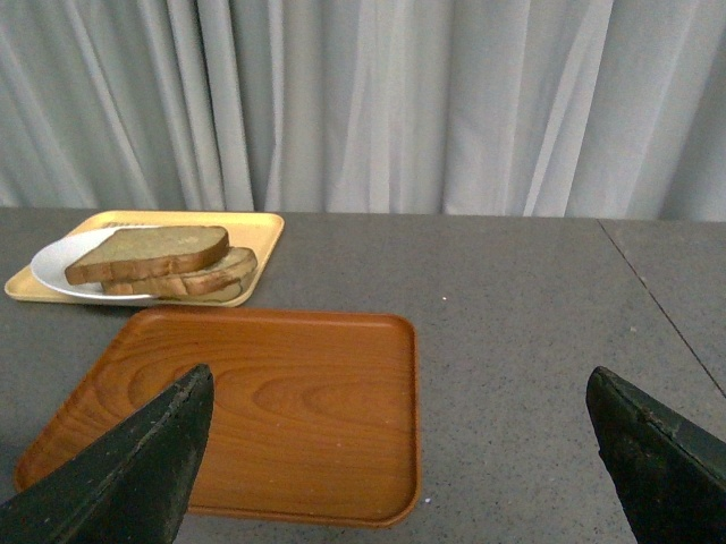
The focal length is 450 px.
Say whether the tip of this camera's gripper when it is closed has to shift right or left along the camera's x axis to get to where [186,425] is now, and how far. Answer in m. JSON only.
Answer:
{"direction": "left", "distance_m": 0.041}

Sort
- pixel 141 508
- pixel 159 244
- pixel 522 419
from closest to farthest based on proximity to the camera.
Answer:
pixel 141 508
pixel 522 419
pixel 159 244

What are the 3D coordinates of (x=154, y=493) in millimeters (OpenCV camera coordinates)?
(-35, 37, 76)

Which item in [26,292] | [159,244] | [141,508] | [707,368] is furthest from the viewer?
[26,292]

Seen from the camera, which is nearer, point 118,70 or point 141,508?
point 141,508

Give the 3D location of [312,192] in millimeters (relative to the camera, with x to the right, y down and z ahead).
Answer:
(-81, -136, 721)

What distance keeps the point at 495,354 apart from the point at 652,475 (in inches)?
15.02

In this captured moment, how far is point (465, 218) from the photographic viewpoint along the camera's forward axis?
704mm

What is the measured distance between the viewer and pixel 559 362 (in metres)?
0.44

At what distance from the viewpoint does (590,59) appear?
54.2 cm

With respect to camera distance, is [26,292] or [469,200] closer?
[26,292]

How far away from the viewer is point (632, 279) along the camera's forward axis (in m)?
0.56

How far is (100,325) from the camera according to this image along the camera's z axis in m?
0.50

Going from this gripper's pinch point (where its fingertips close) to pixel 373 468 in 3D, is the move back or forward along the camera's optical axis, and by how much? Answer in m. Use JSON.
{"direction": "forward", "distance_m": 0.244}

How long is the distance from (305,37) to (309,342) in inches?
15.87

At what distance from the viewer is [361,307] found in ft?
1.69

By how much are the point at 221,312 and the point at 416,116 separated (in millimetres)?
383

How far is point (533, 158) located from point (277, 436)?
0.51 m

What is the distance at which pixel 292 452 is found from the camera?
35.7 cm

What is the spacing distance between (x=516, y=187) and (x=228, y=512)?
56.2 centimetres

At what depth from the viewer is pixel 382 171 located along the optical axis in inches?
26.53

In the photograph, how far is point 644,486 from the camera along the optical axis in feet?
0.27

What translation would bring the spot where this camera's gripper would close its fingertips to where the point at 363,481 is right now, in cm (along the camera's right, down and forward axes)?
(-0.8, 13.0, 23.6)

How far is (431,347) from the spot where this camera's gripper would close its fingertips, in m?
0.37

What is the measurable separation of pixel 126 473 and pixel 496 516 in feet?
1.02

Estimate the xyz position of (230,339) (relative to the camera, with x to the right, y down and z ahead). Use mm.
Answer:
(-139, 65, 472)

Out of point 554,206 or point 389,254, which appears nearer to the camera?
point 389,254
